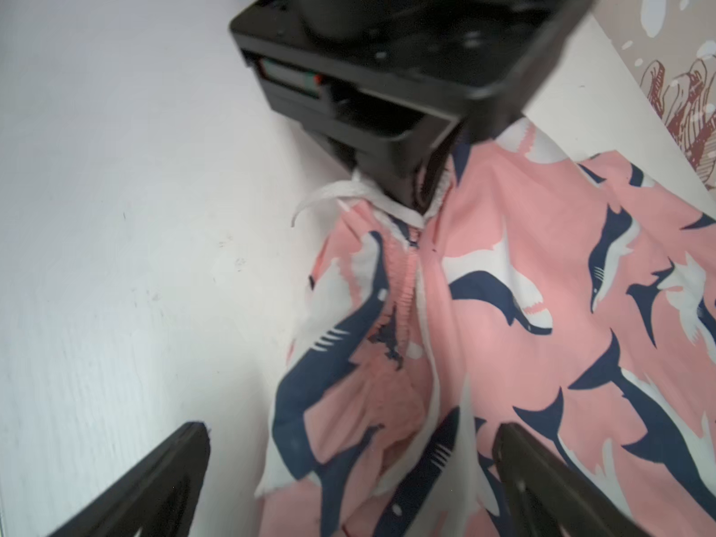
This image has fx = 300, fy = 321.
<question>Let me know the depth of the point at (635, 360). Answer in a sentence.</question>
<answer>The point at (635, 360) sits 23 cm from the camera.</answer>
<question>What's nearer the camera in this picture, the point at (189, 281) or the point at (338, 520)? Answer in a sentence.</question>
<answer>Of the two, the point at (189, 281) and the point at (338, 520), the one nearest the camera is the point at (338, 520).</answer>
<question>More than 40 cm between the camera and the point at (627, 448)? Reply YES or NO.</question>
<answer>NO</answer>
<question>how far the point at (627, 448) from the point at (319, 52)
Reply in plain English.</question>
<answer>Straight-line distance, the point at (627, 448) to the point at (319, 52): 28 cm.</answer>
